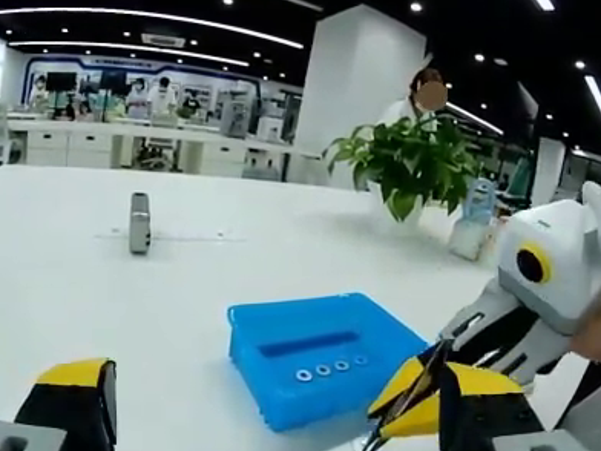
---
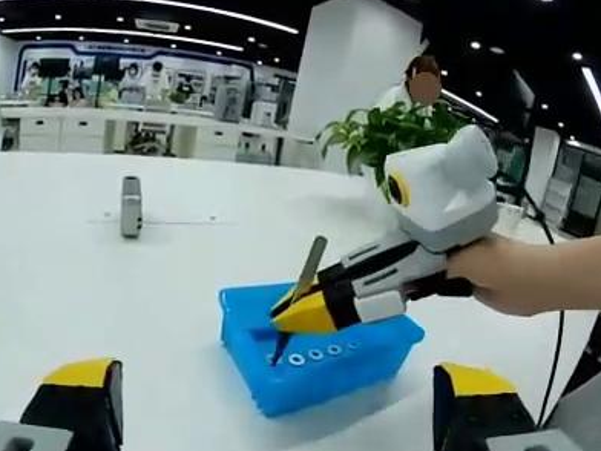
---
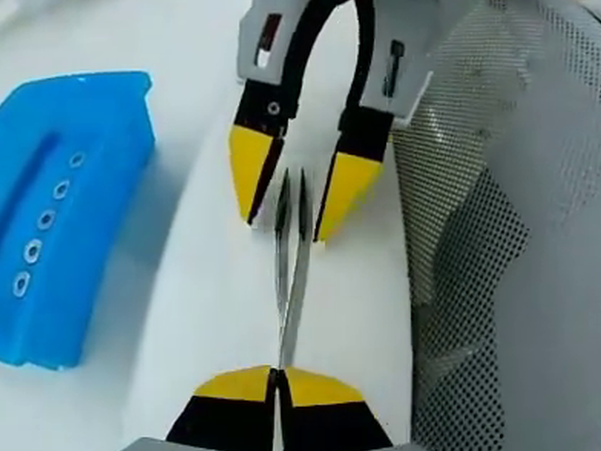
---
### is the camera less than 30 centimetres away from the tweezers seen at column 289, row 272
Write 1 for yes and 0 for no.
1

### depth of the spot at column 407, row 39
approximately 11.5 centimetres

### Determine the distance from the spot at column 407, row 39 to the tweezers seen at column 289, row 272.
approximately 12.3 centimetres

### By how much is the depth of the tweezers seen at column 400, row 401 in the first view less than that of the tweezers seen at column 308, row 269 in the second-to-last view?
6.1 centimetres

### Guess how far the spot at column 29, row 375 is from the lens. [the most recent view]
approximately 11.0 centimetres

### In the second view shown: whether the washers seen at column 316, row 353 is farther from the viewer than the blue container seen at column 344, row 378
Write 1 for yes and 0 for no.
1

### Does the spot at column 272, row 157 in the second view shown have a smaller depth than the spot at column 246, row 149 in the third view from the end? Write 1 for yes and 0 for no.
0

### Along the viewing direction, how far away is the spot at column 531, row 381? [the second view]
approximately 29.0 centimetres

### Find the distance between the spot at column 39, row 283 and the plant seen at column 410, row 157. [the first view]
approximately 72.0 centimetres

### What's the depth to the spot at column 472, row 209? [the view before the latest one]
approximately 18.5 centimetres

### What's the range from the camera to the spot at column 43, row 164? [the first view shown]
approximately 187.6 centimetres

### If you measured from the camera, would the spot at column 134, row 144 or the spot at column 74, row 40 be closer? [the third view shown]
the spot at column 134, row 144

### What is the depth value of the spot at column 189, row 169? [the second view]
approximately 92.4 centimetres

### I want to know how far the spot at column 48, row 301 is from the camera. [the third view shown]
approximately 9.5 centimetres

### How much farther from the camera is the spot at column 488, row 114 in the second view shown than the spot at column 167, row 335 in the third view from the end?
403.0 centimetres

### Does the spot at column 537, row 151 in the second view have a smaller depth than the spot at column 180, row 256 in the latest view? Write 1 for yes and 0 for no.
0

